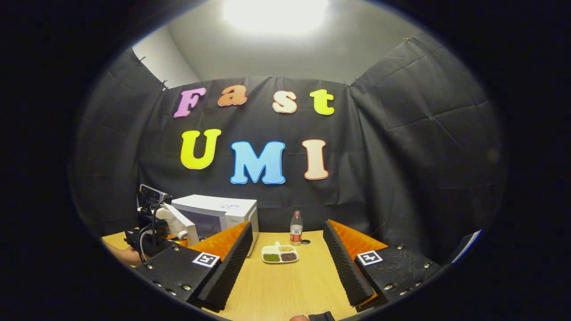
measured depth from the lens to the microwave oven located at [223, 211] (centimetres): 50.4
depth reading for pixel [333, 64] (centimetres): 174.0
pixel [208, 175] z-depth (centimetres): 83.2
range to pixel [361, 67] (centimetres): 167.6
